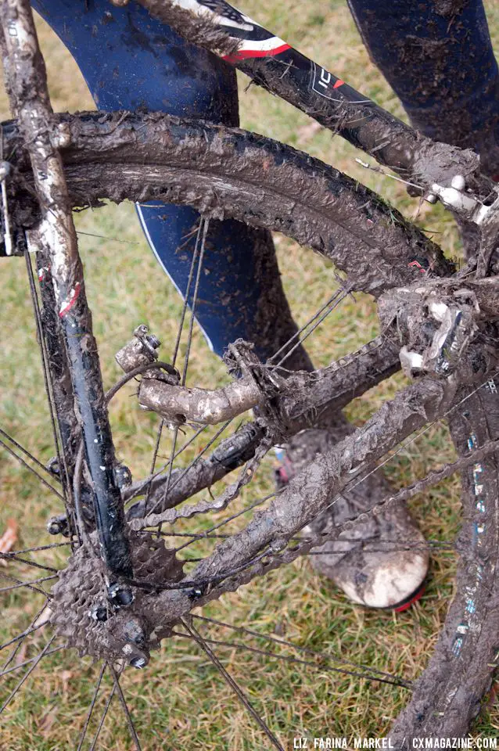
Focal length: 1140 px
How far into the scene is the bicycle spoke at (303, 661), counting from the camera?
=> Close to 93.6 cm.
